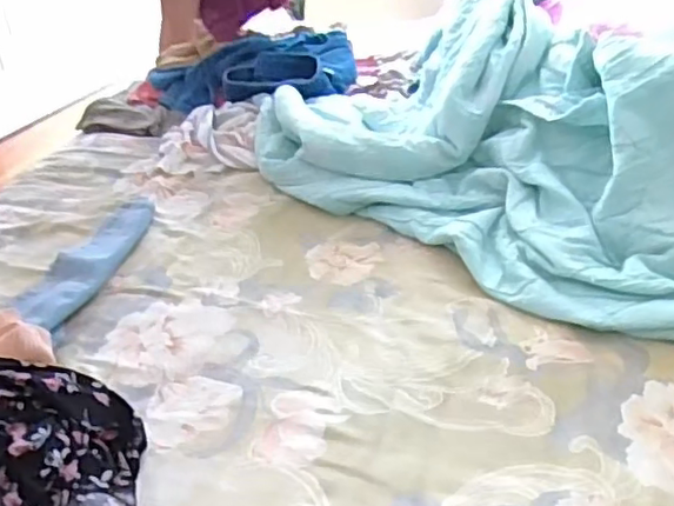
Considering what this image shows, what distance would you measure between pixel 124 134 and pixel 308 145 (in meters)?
0.50

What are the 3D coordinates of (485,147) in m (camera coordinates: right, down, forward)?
(0.221, -0.157, 1.094)

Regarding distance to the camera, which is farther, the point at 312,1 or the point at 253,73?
the point at 312,1

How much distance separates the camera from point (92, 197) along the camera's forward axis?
1.26m

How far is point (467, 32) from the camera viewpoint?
3.987 feet

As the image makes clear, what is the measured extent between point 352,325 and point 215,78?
83.7 cm

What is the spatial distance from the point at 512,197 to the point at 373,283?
22.2 centimetres

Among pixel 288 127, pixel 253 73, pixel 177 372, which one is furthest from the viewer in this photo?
pixel 253 73

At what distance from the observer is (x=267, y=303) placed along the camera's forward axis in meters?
0.95

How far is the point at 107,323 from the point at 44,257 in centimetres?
24.1

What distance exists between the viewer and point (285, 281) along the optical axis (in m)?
0.99

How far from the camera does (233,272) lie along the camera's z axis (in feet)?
3.35

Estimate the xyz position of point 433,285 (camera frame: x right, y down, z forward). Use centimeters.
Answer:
(12.4, 4.2, 94.2)

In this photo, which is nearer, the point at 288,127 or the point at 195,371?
the point at 195,371

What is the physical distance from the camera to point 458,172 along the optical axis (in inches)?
42.85

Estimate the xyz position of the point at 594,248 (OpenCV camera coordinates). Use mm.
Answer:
(315, -5, 897)

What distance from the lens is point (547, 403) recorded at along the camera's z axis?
0.76 meters

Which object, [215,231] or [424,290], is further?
[215,231]

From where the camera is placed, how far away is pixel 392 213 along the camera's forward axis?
106.6 centimetres

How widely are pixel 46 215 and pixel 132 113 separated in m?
0.39

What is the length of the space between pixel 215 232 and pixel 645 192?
1.988 feet

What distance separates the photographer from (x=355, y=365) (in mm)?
835

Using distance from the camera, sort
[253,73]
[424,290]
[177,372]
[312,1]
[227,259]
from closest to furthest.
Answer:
[177,372], [424,290], [227,259], [253,73], [312,1]
